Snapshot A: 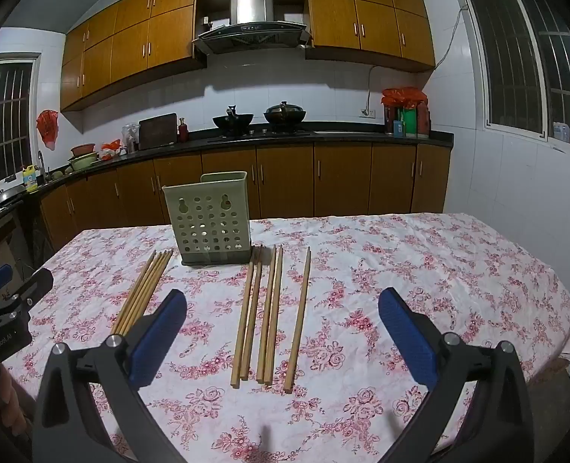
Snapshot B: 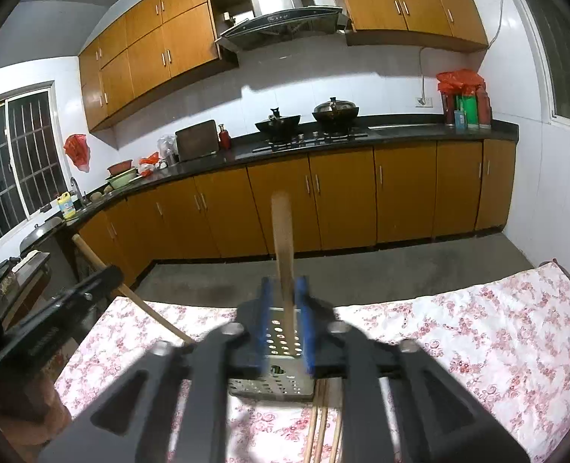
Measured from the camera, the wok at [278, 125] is 1.38 meters away.
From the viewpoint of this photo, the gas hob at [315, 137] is 1.41 meters away.
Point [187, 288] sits 1.61 meters from the camera.
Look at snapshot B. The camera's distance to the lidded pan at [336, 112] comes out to 1.29 meters.
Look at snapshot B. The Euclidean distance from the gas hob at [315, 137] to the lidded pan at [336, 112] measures 0.22 meters.
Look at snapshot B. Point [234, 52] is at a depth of 1.44 meters.
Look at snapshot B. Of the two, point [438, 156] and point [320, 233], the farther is point [320, 233].
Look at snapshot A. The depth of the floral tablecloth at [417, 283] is 0.32 meters.
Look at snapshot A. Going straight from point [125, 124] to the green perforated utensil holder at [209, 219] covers 2.37 meters.
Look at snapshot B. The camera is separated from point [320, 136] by 1.41 meters.
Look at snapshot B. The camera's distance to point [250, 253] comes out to 1.71 meters.
